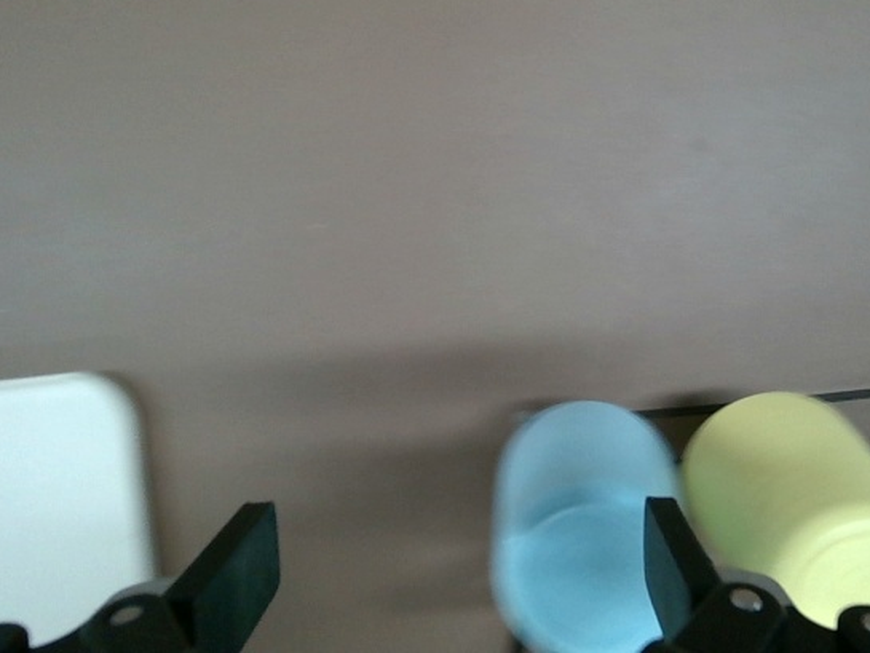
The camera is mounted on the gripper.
1. By how much should the gripper move forward to bring its tips level with the light blue cup at <581, 468>?
a. 3.5 cm b. 1.7 cm
a
2. Are my fingertips within 20 cm of the yellow cup at <794, 500>?
a. Yes b. No
a
3. To get my fingers lined up with the light blue cup at <581, 468>, which way and how far do I move sideways?
a. right by 3.6 cm b. left by 3.6 cm
a
